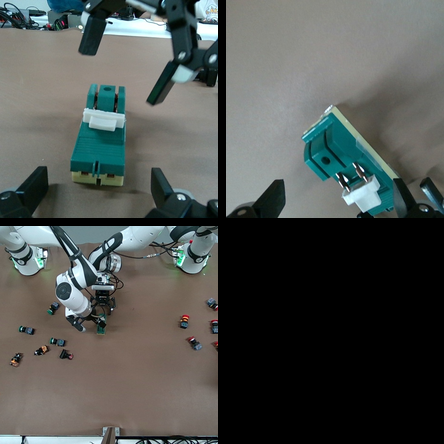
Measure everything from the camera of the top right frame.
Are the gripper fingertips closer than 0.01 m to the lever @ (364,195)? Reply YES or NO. NO
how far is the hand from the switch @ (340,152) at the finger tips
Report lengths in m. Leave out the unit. 0.03
